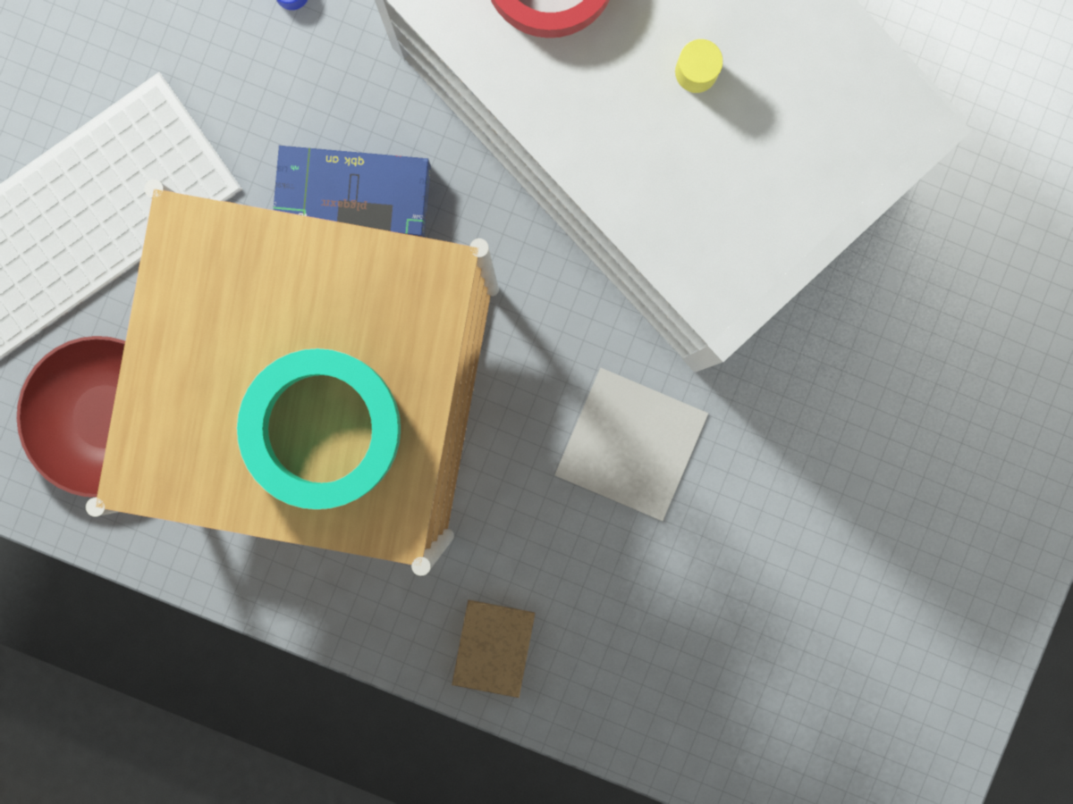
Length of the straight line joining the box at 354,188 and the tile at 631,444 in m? 0.34 m
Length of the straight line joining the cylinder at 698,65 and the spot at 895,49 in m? 0.17 m
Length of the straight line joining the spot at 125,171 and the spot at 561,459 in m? 0.48 m
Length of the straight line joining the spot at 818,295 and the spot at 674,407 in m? 0.17 m
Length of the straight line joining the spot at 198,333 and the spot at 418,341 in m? 0.16 m
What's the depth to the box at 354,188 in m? 2.64 m
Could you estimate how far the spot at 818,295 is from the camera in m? 2.71 m
